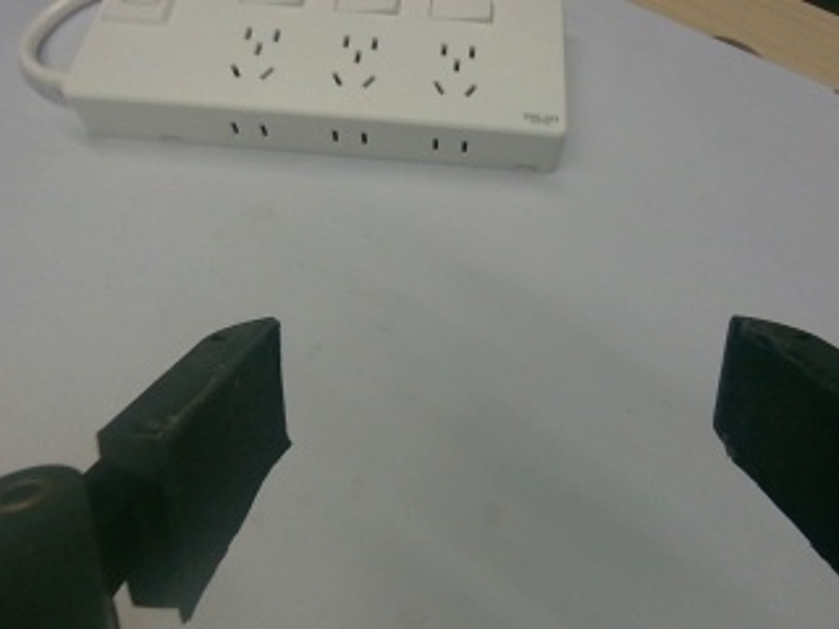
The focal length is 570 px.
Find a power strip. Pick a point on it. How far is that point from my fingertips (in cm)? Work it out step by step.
Where the fingertips would meet: pixel (492, 347), depth ≈ 11.2 cm
Power strip: pixel (399, 79), depth ≈ 24.7 cm
Forward = object depth − fingertip depth = 24.7 − 11.2 = 13.5 cm
Right of the fingertips ≈ -2.9 cm
Down from the fingertips ≈ -10.8 cm
Distance = √(forward² + right² + down²) = √(13.5² + (-2.9)² + (-10.8)²) = 17.5 cm
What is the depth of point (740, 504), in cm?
20.0
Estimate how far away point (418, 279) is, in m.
0.23
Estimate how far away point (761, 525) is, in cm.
19.7
